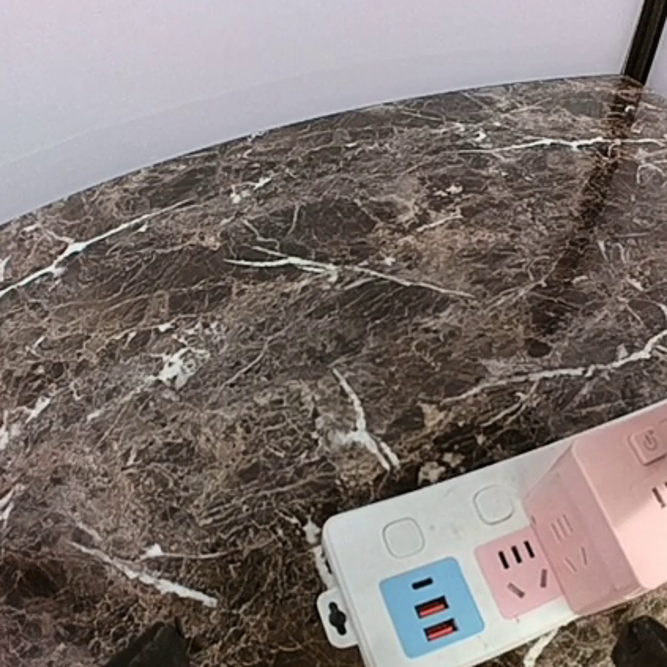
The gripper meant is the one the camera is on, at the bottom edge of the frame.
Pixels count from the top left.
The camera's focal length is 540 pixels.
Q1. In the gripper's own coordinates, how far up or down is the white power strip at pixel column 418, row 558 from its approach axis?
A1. Down by 7 cm

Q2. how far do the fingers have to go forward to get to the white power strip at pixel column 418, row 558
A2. About 10 cm

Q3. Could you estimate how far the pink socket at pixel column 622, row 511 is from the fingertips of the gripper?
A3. About 11 cm

